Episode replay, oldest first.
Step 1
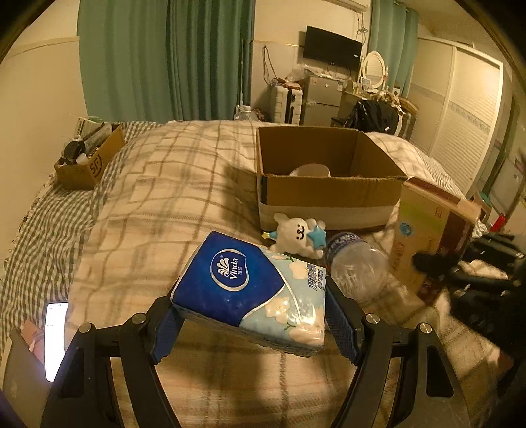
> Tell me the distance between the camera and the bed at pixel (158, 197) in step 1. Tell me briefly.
Depth: 261 millimetres.
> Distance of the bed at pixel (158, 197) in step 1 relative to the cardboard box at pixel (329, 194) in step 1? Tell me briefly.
Best guess: 230 millimetres.
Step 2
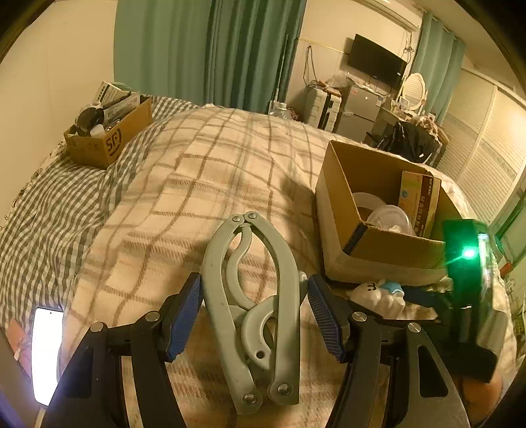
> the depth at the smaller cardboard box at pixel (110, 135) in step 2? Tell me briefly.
314 millimetres or so.
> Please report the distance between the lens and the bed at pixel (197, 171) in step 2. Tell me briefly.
238 millimetres, roughly.
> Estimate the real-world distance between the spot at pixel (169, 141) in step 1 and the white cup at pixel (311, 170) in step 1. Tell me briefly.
approx 297 millimetres
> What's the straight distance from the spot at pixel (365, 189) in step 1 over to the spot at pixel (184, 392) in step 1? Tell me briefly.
That's roughly 281 millimetres.
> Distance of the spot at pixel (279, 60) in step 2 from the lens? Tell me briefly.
Looks like 1650 millimetres.
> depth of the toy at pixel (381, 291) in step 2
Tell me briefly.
168 millimetres from the camera.
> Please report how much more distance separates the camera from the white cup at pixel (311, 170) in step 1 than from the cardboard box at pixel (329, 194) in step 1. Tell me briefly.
Around 128 millimetres, I think.
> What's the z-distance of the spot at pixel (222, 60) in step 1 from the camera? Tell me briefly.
Close to 1696 millimetres.
